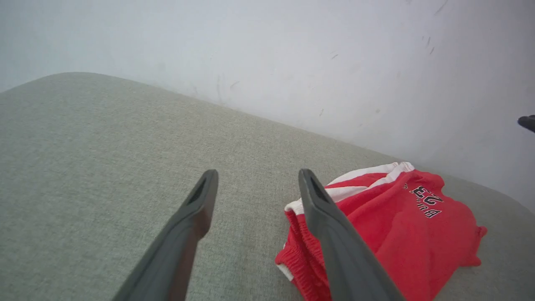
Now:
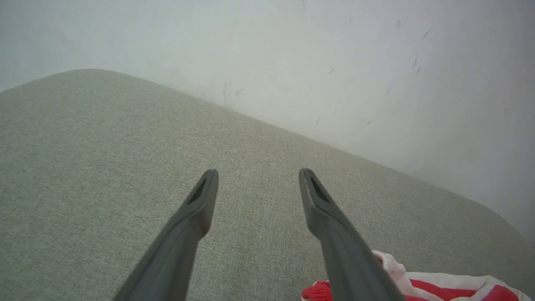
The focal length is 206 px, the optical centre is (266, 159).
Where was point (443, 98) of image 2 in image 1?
[460, 80]
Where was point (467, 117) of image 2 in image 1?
[485, 99]
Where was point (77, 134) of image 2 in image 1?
[45, 155]
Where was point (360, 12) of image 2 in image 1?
out of view
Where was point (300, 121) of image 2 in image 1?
[302, 114]
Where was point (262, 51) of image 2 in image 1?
[256, 38]
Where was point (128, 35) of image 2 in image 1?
[107, 31]
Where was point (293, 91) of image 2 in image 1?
[292, 81]
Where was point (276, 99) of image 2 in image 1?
[275, 91]
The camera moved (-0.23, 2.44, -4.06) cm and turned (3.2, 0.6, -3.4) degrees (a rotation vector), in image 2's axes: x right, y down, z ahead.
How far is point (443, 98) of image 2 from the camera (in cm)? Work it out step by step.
Match in image 1: (460, 80)
Lens distortion: too large to triangulate
Depth by eye: about 48.1 cm
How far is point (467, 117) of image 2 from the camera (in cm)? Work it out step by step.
Match in image 1: (485, 99)
Lens distortion: too large to triangulate
Depth by eye: about 49.4 cm
